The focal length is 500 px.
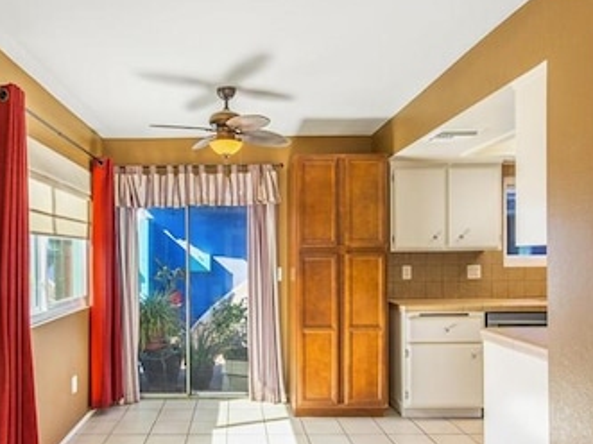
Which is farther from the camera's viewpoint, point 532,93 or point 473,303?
point 473,303

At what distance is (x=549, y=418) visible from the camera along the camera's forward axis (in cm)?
202

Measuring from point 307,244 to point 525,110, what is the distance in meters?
2.14

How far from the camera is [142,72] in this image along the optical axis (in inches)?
120

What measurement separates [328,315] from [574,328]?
2.43 metres

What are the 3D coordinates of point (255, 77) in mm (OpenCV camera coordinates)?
(-257, -870, 3184)

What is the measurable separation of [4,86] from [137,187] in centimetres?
204

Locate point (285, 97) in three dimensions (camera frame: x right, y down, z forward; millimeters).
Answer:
(-80, -850, 3602)

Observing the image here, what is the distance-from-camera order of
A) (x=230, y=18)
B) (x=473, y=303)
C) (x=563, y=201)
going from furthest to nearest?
(x=473, y=303) → (x=230, y=18) → (x=563, y=201)

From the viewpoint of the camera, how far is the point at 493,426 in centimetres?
256

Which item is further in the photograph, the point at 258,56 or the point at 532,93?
the point at 258,56

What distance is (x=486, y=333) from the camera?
2.68 metres

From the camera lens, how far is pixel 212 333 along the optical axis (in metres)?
4.66

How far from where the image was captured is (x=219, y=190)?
451 cm

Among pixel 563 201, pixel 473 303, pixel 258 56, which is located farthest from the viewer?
pixel 473 303

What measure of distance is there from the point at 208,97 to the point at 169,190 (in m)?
1.25

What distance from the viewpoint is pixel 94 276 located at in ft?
13.5

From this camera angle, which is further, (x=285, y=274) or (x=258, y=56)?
(x=285, y=274)

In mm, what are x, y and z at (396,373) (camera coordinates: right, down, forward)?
(855, 1305, 4197)

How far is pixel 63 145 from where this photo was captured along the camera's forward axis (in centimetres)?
358

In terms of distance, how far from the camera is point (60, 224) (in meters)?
3.39

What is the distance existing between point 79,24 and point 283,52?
102 centimetres

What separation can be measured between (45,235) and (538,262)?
13.4 ft
